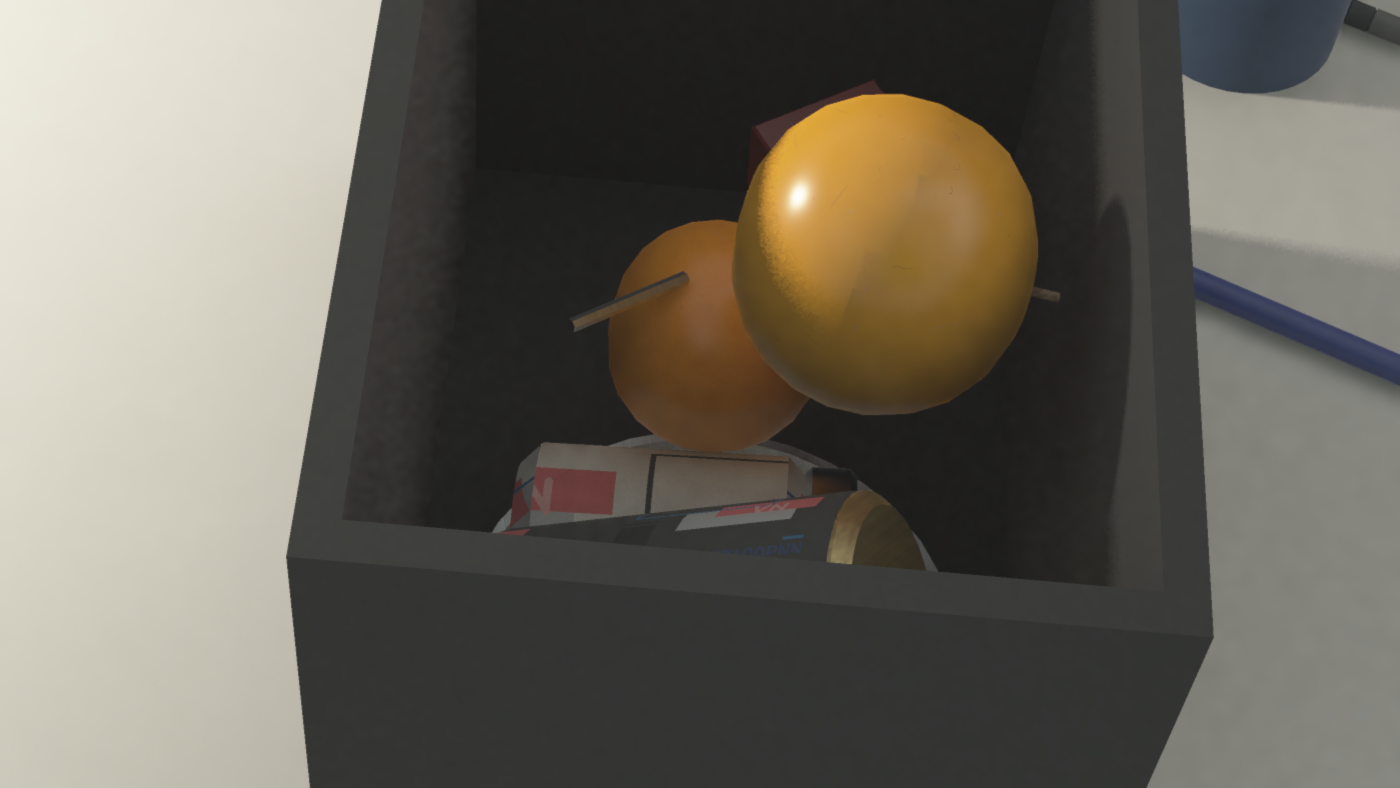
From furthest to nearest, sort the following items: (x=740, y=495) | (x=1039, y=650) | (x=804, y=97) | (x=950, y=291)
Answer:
(x=804, y=97) → (x=740, y=495) → (x=950, y=291) → (x=1039, y=650)

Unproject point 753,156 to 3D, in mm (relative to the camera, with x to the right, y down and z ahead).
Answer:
(15, -68, 787)

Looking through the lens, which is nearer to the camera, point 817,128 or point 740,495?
point 817,128

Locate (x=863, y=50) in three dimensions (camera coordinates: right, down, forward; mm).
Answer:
(52, -109, 871)

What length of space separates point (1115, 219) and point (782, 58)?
203mm

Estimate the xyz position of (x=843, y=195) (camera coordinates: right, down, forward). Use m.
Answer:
(0.035, -0.048, 0.667)

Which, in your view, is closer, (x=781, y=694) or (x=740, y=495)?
(x=781, y=694)

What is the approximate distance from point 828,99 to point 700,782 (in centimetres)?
22.0

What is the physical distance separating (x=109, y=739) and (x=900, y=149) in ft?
0.995

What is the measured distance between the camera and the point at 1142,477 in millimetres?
633

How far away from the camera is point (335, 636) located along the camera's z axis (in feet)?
2.011

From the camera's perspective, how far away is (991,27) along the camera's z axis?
85.9 cm

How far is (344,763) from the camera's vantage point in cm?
66.3

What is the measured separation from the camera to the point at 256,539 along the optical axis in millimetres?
844

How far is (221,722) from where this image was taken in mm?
807

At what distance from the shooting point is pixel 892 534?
0.699 metres

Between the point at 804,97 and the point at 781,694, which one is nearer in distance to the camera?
the point at 781,694

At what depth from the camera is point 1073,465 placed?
73.3 cm

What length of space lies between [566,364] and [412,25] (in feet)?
0.747

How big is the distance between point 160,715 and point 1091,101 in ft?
1.061

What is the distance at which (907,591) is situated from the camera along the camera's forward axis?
592mm

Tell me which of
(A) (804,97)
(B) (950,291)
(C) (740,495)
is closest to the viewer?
(B) (950,291)

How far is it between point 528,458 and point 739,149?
17.3 centimetres
